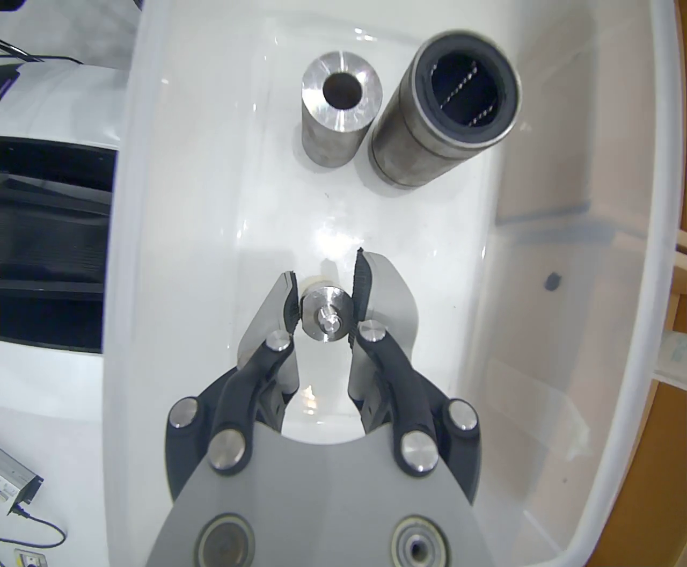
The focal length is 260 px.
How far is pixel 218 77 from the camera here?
15.4 centimetres

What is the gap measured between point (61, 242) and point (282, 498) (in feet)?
1.930

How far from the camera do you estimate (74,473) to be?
0.408 metres

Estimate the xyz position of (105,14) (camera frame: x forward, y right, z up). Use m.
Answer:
(0.628, -0.640, 0.730)

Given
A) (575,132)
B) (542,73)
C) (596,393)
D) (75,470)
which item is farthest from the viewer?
(75,470)

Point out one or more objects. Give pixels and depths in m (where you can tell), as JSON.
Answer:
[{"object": "steel sleeve", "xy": [342, 109], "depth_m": 0.129}, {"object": "clear plastic bin", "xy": [617, 375]}, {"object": "small stepped metal pin", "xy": [327, 321], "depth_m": 0.111}, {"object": "linear bearing", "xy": [447, 114]}]

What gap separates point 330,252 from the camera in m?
0.172

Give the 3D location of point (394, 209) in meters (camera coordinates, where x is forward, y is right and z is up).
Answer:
(0.174, 0.041, 0.043)

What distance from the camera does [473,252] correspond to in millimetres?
182

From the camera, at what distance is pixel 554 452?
0.115 m

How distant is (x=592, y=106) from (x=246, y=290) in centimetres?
21.6

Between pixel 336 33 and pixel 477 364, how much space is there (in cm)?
24.7

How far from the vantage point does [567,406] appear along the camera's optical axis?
11.4 cm

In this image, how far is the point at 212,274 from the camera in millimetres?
163

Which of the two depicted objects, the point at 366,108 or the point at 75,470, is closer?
the point at 366,108

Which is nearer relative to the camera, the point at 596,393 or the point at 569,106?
the point at 596,393

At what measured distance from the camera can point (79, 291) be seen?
43.7 centimetres

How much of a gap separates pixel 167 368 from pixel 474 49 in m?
0.240
